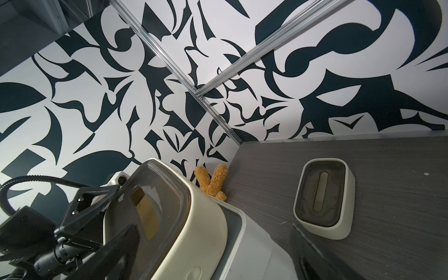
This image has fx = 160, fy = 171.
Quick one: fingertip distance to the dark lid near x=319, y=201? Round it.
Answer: about 18 inches
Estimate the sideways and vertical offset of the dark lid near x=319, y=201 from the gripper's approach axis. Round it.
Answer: 11 inches to the right, then 9 inches down
